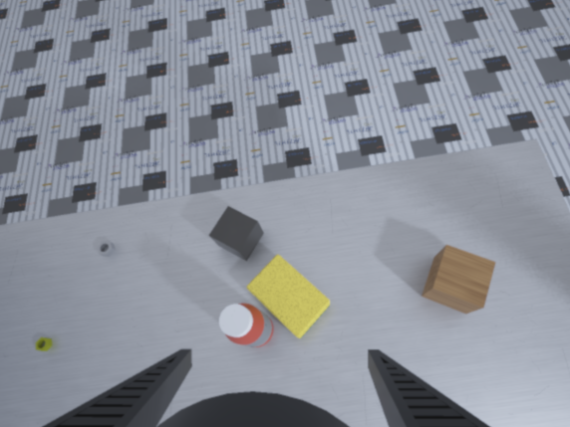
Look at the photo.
Q: How far into the scene is the bottle at <246, 324>, counting from the camera?
A: It's 34.0 centimetres away.
Q: Which has the lower depth value, pixel <441, 327> or the nut at <108, 251>?
A: Pretty sure it's pixel <441, 327>.
Q: Depth of the sponge at <288, 296> from the viewer?
A: That's 42.9 centimetres.
Q: What distance is the block at <236, 233> from the camera at?
A: Approximately 44.9 centimetres.
Q: Check if pixel <39, 388> is closer to camera than pixel <224, 116>. True or false?
A: True
Q: Pixel <443, 312> and the cube at <458, 280>: distance?
A: roughly 6.1 centimetres
Q: Find the depth of the cube at <458, 280>.
A: 38.6 centimetres or so.
